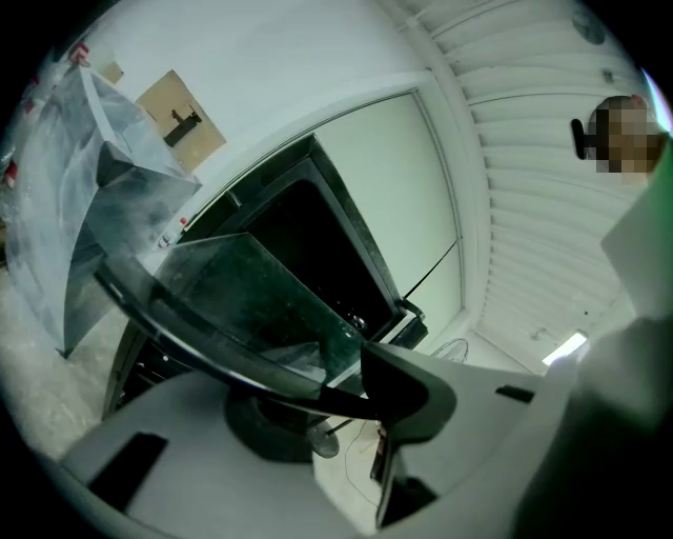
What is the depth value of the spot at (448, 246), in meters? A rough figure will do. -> approximately 1.70m
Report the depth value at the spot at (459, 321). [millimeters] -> approximately 2483mm
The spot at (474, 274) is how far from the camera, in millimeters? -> approximately 1930mm
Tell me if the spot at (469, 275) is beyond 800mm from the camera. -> yes
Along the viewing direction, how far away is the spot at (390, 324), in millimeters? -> approximately 320mm
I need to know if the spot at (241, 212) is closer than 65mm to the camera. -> no
